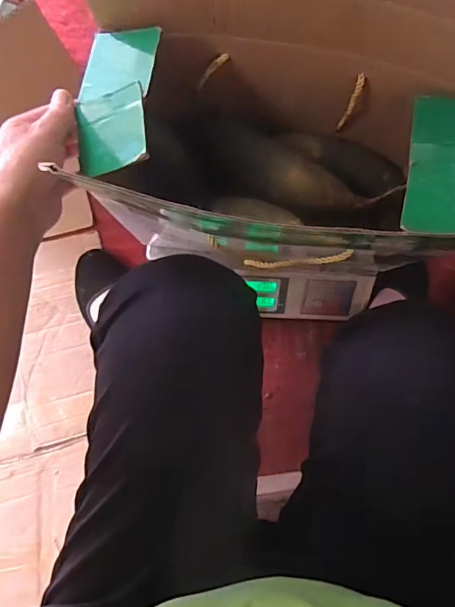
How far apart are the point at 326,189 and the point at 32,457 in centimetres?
59.6

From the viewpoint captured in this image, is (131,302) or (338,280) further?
(338,280)

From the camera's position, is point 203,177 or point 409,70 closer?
point 409,70

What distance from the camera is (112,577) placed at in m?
0.354

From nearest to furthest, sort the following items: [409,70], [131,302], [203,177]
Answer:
[131,302] < [409,70] < [203,177]

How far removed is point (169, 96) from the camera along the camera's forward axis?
521 mm

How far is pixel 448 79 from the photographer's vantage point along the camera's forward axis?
0.380 metres

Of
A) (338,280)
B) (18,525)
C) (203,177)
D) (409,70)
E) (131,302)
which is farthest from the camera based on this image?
(18,525)

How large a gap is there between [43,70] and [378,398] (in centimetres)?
57.8

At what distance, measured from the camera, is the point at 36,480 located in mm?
752

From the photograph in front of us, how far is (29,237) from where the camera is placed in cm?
35.4

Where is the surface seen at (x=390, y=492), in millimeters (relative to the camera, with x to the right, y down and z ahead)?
(127, 144, 347)

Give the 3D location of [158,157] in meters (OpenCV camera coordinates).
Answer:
(-0.082, -0.182, 0.560)

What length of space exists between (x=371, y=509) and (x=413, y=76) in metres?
0.385

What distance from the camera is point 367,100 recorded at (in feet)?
1.463

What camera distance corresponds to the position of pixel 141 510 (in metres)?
0.351

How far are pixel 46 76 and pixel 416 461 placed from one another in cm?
62.8

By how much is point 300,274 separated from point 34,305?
1.362 feet

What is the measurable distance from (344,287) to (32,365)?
49.7cm

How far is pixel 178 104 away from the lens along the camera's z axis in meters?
0.530

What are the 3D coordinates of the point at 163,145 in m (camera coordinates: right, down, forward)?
(-0.076, -0.196, 0.556)

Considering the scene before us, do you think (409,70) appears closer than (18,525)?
Yes

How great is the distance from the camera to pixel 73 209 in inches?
28.95
